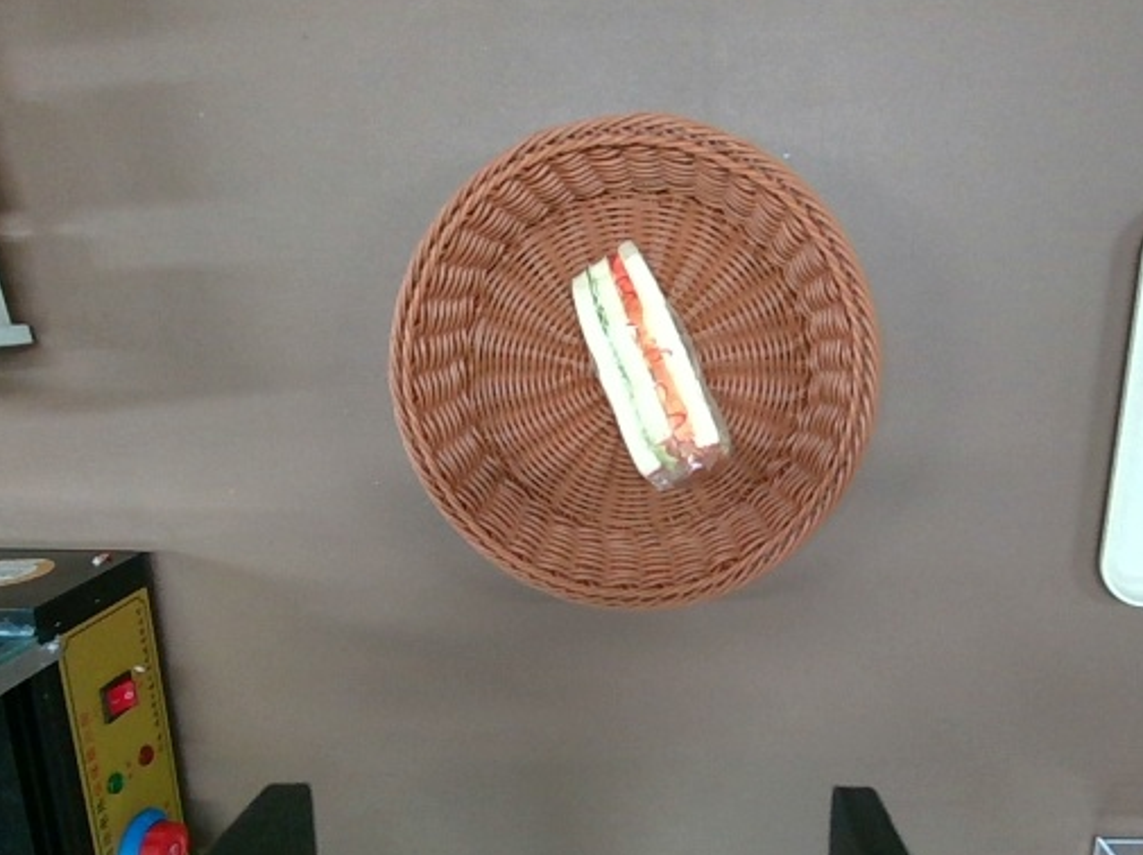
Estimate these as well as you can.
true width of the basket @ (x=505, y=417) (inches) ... 11
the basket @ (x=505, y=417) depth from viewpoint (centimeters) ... 58
